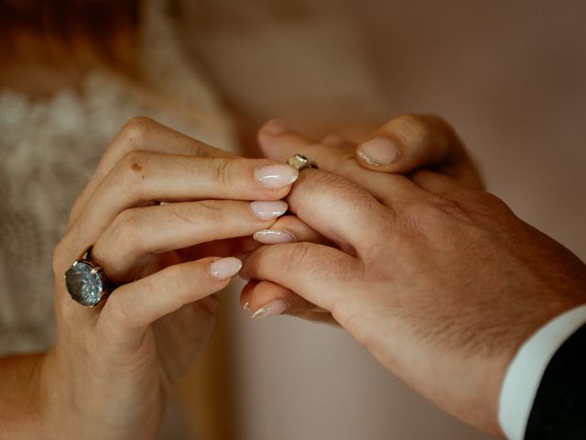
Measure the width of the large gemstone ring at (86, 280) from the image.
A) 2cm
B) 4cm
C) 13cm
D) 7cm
A
